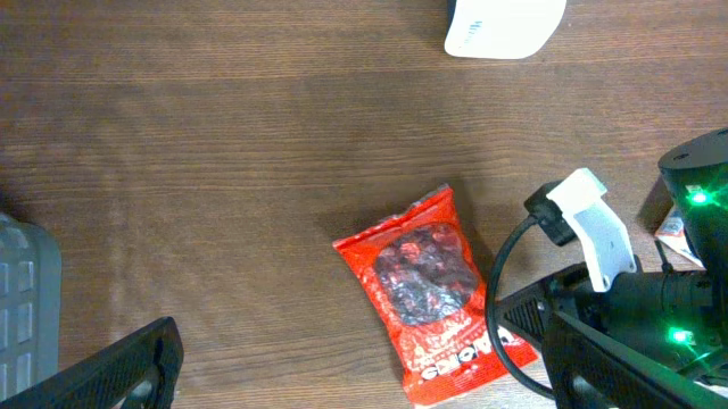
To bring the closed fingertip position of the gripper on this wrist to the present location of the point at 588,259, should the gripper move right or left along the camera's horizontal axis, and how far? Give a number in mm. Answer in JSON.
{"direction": "right", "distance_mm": 143}

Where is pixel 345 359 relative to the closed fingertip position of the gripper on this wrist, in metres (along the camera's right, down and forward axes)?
(-0.017, 0.105, 0.235)

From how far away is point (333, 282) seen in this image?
0.34m

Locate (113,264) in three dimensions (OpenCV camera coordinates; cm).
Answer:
(-22.6, 5.3, 32.8)

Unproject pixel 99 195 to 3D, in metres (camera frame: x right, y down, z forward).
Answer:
(-0.242, -0.009, 0.332)

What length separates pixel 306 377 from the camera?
0.33 metres

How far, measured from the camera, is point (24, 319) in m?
0.28

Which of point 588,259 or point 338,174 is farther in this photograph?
point 338,174

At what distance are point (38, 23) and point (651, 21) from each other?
598mm

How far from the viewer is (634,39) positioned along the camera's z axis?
369 millimetres

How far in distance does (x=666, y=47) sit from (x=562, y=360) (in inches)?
16.92

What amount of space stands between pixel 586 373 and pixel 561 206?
0.626 feet

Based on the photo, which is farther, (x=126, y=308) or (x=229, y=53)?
(x=229, y=53)

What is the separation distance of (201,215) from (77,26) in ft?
0.71

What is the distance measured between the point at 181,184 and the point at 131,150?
57 mm

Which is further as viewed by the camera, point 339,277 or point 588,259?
point 339,277

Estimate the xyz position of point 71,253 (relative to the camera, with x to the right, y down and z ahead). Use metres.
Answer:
(-0.264, 0.043, 0.327)

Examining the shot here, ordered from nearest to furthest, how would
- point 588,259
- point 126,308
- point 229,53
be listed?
1. point 588,259
2. point 126,308
3. point 229,53

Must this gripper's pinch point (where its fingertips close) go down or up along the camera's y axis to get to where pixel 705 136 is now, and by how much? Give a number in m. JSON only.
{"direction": "up", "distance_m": 0.069}

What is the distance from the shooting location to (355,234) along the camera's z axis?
340 mm

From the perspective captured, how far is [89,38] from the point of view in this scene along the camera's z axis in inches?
13.56

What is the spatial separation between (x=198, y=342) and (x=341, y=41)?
30.8 centimetres

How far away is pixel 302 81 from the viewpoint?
0.35 m

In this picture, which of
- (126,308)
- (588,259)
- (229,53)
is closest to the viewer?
(588,259)

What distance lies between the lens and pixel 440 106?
354 millimetres

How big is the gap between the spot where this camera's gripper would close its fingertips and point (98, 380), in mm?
56

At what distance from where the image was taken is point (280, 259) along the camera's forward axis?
1.100 ft
